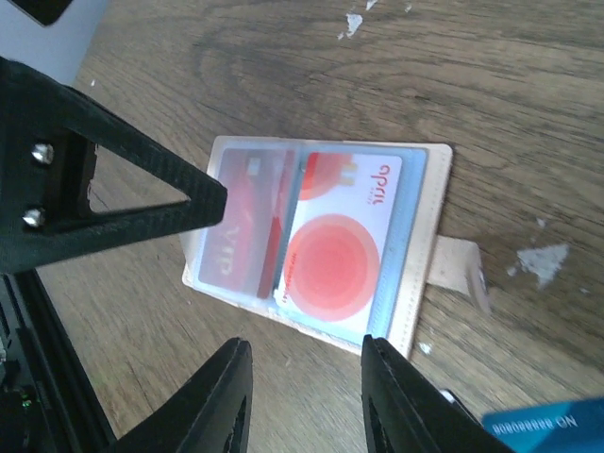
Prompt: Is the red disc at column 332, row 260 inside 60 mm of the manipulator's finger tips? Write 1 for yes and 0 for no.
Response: 0

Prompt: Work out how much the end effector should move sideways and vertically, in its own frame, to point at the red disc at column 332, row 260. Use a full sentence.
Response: To center the red disc at column 332, row 260 on the tool axis, the gripper moves 14 mm right and 22 mm down.

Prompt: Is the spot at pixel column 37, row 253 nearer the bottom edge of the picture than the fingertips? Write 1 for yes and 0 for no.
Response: 0.

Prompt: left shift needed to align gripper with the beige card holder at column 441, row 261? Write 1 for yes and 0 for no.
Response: 0

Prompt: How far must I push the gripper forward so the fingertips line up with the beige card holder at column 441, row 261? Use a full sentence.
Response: The remaining forward travel before the fingers are even with the beige card holder at column 441, row 261 is 69 mm.

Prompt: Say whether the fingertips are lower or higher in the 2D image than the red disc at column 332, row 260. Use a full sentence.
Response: The fingertips are lower in the 2D image.

